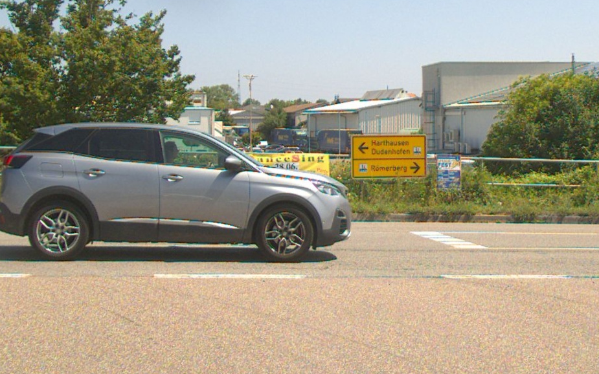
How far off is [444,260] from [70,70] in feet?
49.2

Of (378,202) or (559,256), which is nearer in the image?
(559,256)

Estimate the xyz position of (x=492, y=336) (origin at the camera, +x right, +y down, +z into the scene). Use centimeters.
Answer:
(148, 110, 802)

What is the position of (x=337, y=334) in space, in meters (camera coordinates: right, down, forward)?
(0.29, 1.07, 8.05)

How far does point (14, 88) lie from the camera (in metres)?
25.4

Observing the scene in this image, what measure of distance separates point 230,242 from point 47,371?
6041 millimetres

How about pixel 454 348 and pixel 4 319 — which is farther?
pixel 4 319

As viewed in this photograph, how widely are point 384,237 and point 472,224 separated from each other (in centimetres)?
434

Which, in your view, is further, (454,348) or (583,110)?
(583,110)

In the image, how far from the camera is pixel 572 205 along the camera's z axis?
2273 centimetres

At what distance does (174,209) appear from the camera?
1273cm

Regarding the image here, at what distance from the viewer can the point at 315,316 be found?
890 centimetres

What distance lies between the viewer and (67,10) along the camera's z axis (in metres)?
28.6

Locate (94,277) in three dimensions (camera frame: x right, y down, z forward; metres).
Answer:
(-2.16, 0.90, 11.30)

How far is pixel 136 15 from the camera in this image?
2842cm

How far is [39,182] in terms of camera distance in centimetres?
1251

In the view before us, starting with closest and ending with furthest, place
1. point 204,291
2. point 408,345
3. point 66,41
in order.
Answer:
point 408,345, point 204,291, point 66,41

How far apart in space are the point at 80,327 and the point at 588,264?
729 cm

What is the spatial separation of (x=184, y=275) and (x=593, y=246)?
22.9 ft

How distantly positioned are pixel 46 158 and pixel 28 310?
3.92m

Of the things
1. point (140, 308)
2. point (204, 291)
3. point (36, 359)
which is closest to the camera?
point (36, 359)

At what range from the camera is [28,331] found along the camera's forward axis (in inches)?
319

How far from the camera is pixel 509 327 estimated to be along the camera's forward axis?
8393 millimetres
